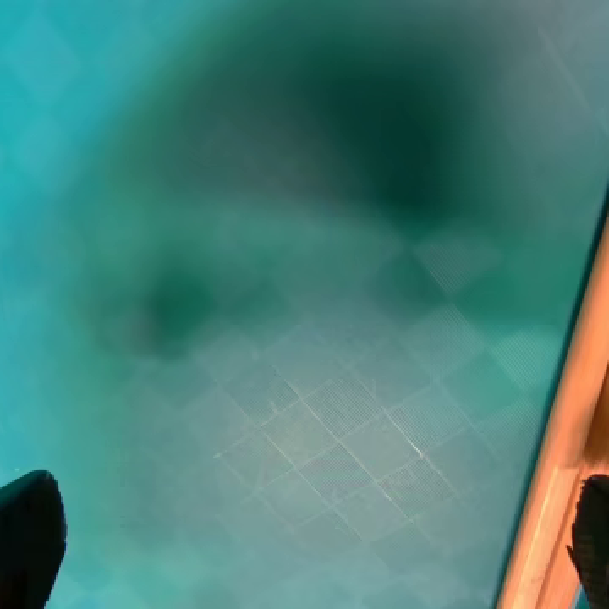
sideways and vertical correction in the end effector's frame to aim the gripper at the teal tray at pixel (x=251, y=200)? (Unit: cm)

left by 1.2, then up by 4.5

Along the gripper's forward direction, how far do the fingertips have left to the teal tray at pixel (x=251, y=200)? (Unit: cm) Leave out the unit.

3.1

